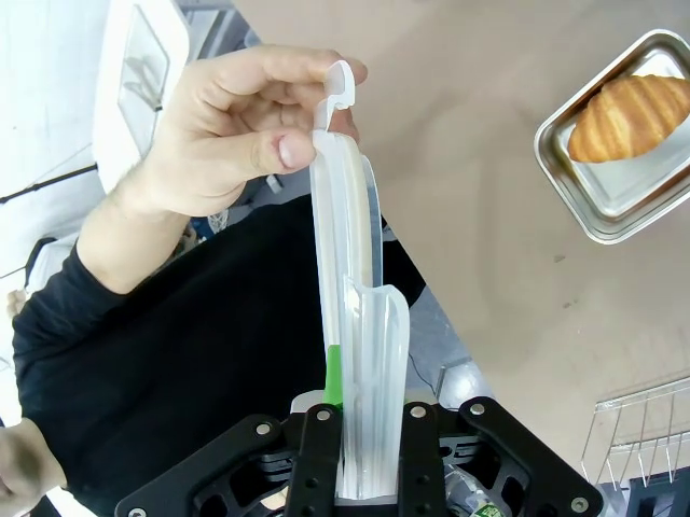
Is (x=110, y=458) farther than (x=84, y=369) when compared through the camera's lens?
No

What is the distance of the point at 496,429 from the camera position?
9.5 centimetres

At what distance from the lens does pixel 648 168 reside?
28.4 centimetres

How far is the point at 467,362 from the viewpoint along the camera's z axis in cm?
156.5

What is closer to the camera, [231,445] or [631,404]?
[231,445]

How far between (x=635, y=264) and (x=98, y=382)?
2.096 ft

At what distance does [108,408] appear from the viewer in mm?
405

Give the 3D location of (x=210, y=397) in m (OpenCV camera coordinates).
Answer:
(-0.171, 0.174, 0.458)

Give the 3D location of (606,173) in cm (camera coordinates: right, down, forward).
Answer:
(25.8, -8.7, 31.8)

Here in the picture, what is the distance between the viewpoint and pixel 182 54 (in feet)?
2.36

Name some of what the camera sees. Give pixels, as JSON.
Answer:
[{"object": "lid", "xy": [356, 324]}]

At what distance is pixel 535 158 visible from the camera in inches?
14.37

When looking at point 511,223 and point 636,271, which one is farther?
point 511,223

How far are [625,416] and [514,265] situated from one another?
0.26m

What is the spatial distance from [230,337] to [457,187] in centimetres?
34.7

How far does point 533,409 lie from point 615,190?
1.074 ft

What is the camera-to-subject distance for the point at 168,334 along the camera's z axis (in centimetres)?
46.9

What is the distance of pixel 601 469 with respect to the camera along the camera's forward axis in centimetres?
43.0
